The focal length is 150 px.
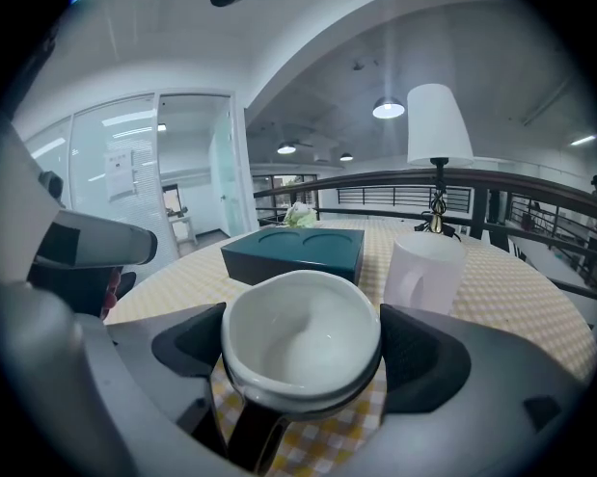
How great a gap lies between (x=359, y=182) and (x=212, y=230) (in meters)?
4.540

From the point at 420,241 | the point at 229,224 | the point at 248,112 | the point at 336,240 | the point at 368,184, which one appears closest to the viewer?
the point at 420,241

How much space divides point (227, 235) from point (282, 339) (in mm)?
4136

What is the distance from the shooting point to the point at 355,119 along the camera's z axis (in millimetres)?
3283

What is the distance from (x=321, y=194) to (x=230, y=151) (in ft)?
16.406

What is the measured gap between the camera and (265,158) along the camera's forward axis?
4.269 metres

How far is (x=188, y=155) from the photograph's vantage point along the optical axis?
3089 millimetres

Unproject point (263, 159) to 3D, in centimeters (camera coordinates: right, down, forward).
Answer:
(-110.9, -251.8, 423.3)

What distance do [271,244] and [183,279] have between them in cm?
23.3

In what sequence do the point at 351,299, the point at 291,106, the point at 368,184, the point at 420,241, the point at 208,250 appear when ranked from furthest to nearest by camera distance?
the point at 291,106
the point at 368,184
the point at 208,250
the point at 420,241
the point at 351,299

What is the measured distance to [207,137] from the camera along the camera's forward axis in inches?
128.58

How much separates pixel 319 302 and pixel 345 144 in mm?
5868

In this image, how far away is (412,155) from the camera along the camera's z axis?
0.794ft

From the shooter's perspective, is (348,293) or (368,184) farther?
(368,184)

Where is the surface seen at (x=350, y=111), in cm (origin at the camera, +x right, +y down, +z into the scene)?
(135.8, -334.7, 296.1)

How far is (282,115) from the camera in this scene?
3.161 m

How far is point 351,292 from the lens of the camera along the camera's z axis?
95mm

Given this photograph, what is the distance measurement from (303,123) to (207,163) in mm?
3009

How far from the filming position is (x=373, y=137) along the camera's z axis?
12.534 ft

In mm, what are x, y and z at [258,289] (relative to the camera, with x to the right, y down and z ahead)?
(-29, 38, 102)

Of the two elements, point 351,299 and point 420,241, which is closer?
point 351,299

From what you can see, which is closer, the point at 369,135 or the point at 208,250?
the point at 208,250

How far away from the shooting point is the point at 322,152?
170.83 inches
